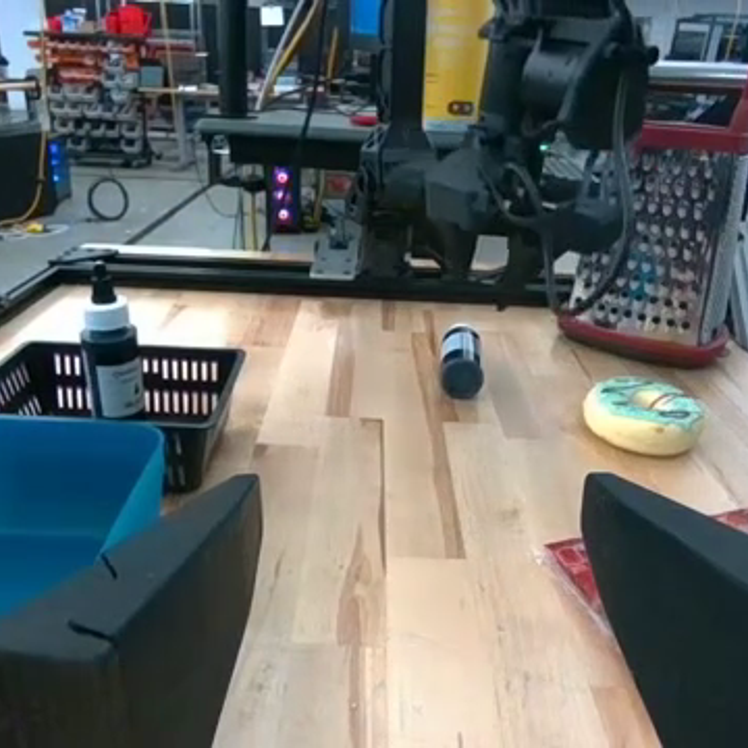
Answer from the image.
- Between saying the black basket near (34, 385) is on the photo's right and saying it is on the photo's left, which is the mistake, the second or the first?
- the first
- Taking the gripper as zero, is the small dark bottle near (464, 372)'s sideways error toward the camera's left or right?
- right
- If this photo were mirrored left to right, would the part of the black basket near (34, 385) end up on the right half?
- yes
